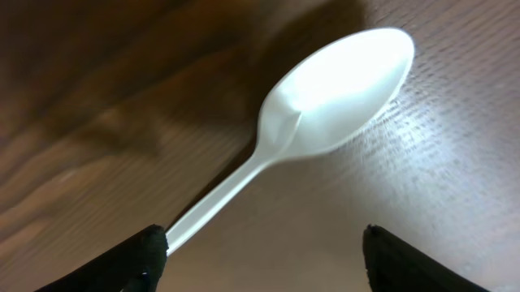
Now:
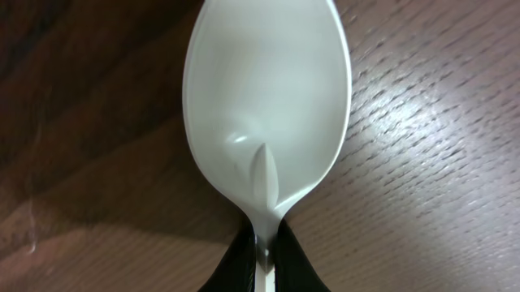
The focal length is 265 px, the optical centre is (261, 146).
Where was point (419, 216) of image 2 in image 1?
[366, 156]
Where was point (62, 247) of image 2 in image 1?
[92, 174]
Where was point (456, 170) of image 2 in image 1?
[390, 117]
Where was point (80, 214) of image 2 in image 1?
[110, 144]
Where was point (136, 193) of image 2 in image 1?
[155, 127]
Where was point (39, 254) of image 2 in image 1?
[73, 179]
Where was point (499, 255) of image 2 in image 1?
[428, 192]
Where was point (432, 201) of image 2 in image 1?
[375, 143]
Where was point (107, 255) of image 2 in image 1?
[127, 182]
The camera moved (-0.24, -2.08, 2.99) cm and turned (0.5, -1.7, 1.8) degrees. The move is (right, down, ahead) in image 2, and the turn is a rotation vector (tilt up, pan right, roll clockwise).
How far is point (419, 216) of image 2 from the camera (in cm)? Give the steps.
Match in image 1: (366, 156)
Lens distortion: small
Without the rotation = (366, 156) rotated by (-0.5, 1.7, -1.8) degrees = (376, 155)
Disparity in y = 155 - 216 = -61 px
Pixels from centre = 155 - 146 = 9 px
Depth = (focal length × move down - pixels from centre × move ahead) / disparity = (265 × (-2.08) - 9 × 2.99) / (-61) = (-551.2 - 26.91) / (-61) = -578.11 / (-61) = 9.5 cm
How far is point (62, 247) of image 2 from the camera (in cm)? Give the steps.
Match in image 1: (92, 174)
Lens distortion: small
Without the rotation = (92, 174) rotated by (-0.5, 1.7, -1.8) degrees = (104, 181)
Disparity in y = 181 - 247 = -66 px
Pixels from centre = 181 - 146 = 35 px
Depth = (focal length × move down - pixels from centre × move ahead) / disparity = (265 × (-2.08) - 35 × 2.99) / (-66) = (-551.2 - 104.65) / (-66) = -655.85 / (-66) = 9.9 cm
